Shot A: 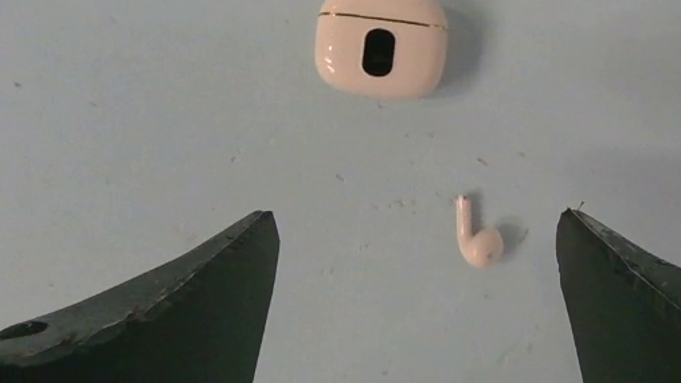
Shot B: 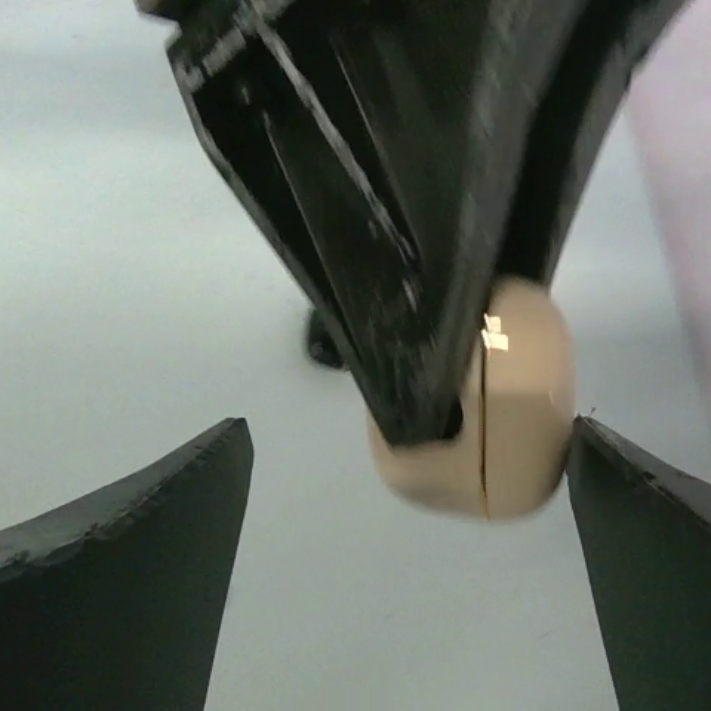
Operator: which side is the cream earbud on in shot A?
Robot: right
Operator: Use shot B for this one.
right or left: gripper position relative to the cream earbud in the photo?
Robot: left
